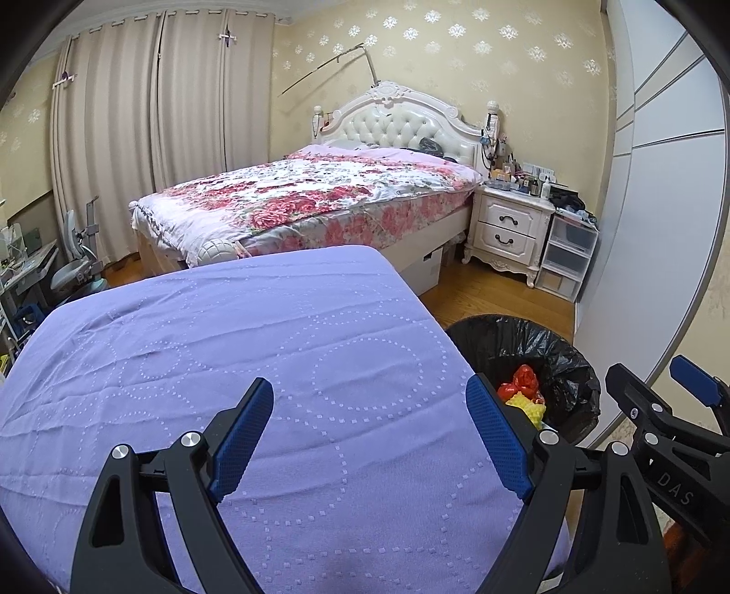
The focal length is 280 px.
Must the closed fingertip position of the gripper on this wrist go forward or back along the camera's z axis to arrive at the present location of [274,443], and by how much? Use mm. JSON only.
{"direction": "forward", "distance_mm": 57}

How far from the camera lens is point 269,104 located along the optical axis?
2.47 meters

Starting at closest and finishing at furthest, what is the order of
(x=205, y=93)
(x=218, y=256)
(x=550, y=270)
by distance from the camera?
(x=218, y=256), (x=550, y=270), (x=205, y=93)

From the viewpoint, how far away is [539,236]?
1.47m

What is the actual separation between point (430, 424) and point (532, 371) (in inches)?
11.45

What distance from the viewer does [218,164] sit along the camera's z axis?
2.35 metres

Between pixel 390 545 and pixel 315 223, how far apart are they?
0.74m

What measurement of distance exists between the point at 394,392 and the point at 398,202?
3.023 feet

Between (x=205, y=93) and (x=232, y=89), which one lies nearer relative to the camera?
(x=205, y=93)

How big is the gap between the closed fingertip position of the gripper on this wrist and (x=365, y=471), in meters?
0.09

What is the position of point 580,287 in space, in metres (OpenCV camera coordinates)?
(1.381, -0.131, 1.443)

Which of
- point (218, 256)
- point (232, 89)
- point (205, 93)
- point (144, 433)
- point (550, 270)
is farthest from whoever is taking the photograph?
point (232, 89)

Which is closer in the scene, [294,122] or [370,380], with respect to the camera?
[370,380]

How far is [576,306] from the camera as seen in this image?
1453 millimetres

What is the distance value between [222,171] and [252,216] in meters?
2.50

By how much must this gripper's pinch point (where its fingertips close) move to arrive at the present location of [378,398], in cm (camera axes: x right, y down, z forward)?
(0.9, 4.2, 9.8)

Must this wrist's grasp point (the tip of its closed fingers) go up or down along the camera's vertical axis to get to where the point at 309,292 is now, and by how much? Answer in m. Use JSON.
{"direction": "up", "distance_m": 0.055}

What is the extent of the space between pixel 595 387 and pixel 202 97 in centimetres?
333.1

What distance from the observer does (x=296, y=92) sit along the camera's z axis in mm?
2467

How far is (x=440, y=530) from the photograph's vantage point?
13.4cm

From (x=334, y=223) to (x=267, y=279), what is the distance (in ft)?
1.49

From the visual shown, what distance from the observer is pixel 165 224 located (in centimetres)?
70.4

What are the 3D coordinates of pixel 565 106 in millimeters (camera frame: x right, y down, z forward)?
(1402, -1433, 1221)

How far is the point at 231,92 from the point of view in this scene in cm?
202.6

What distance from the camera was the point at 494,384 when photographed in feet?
1.43

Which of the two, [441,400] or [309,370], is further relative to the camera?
[309,370]

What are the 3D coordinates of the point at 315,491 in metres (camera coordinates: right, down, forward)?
(-0.036, 0.126, 0.159)
